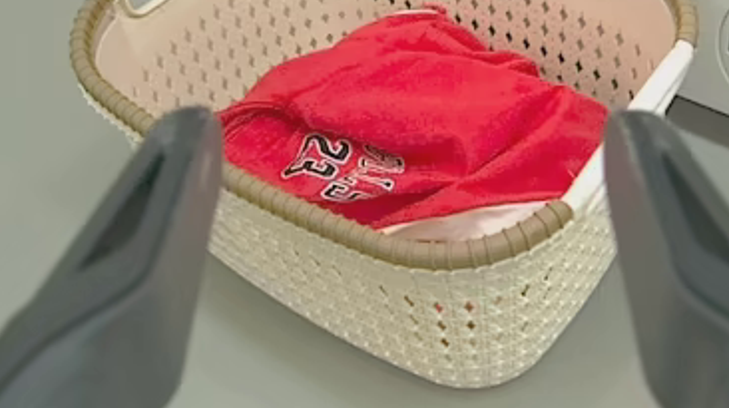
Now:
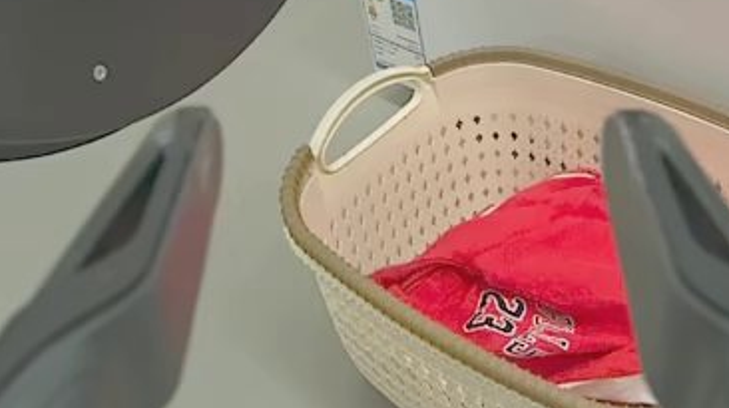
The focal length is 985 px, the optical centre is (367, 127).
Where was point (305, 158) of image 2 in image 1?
out of view
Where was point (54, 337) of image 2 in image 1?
on the gripper
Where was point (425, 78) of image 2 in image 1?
out of view
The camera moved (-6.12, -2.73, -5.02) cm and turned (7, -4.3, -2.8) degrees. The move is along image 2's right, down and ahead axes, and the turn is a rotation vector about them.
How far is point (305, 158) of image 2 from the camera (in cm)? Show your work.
Same point in image 1: out of view, so can't triangulate
Estimated depth ≈ 56.8 cm
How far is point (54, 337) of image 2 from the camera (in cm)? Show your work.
Same point in image 1: it moves with the camera, so can't triangulate
Estimated depth ≈ 8.0 cm
